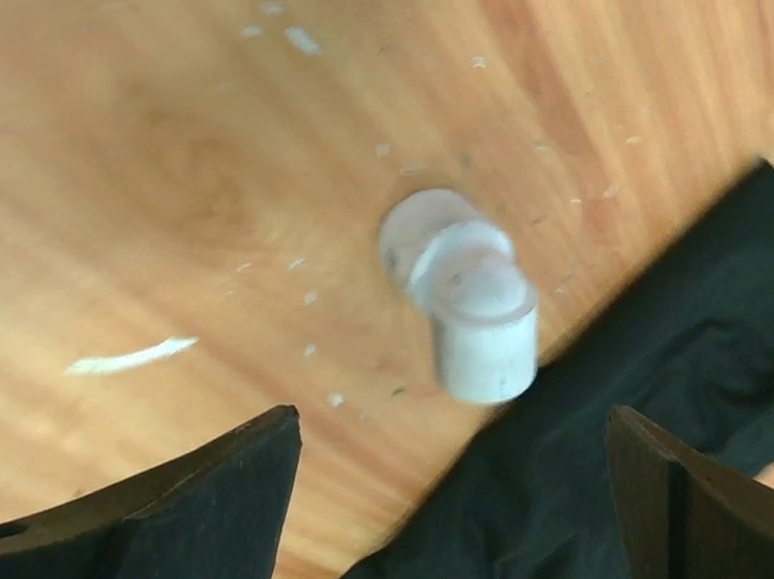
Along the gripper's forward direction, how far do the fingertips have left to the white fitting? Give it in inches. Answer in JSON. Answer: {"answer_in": 2.4}
